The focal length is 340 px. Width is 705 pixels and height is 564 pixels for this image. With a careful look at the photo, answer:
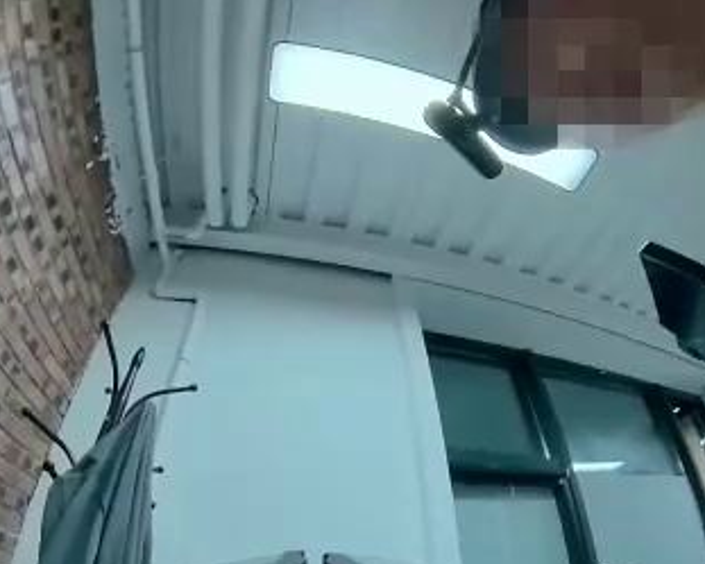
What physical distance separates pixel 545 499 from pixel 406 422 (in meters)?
1.021

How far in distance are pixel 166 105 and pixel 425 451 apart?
1890 mm

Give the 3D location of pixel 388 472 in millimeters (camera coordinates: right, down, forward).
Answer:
(138, 641, 1044)

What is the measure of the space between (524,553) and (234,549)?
1.358 m

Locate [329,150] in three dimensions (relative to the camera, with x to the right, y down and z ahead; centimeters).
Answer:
(-10.3, -64.9, 172.3)

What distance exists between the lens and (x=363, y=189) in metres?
1.854

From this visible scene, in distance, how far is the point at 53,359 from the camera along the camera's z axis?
2.815 ft

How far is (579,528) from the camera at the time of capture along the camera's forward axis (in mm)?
1270

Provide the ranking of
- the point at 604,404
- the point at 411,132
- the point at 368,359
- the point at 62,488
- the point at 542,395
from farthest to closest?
the point at 604,404, the point at 542,395, the point at 411,132, the point at 368,359, the point at 62,488

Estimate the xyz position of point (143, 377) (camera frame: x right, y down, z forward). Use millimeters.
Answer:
(-777, 319, 1100)

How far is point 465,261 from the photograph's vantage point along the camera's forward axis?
82.27 inches

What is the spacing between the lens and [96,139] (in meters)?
1.058

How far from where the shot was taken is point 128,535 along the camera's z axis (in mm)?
332

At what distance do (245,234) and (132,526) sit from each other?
59.65 inches

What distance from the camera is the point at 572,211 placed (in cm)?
193.0

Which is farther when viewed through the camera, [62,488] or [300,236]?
[300,236]

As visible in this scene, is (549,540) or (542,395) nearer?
(549,540)

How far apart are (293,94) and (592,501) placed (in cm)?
245.7

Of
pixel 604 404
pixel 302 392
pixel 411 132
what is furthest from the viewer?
pixel 604 404

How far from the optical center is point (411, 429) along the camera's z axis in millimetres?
1212

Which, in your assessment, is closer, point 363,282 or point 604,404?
point 363,282

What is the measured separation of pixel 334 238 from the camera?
1874mm

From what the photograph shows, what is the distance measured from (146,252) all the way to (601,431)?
3072mm
